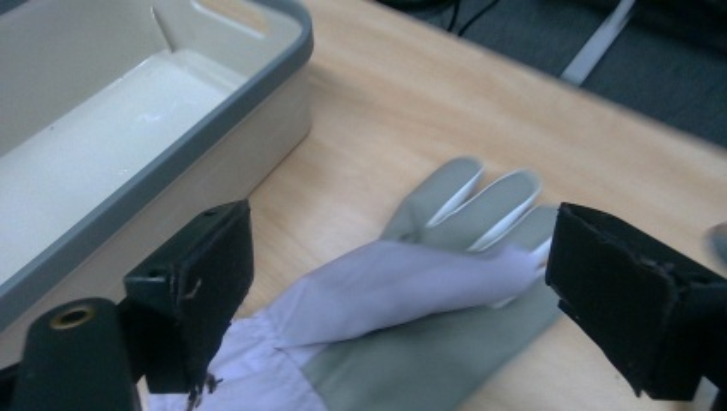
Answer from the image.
- the lilac glove near 391,291 depth estimate: 18.0 cm.
- true distance the lilac glove near 391,291 to the spot at pixel 446,261: 3.1 cm.
- greater camera distance (the spot at pixel 594,391, the spot at pixel 508,194): The spot at pixel 508,194.
- distance camera to the spot at pixel 175,375: 6.5 cm.
- camera-to-spot at pixel 383,358 distance: 18.2 cm.
- camera depth of the spot at pixel 237,362: 17.8 cm.
- the spot at pixel 330,76 vs the spot at pixel 446,261 closest: The spot at pixel 446,261.
- the spot at pixel 237,362 to the spot at pixel 383,358 straight line: 7.0 cm.
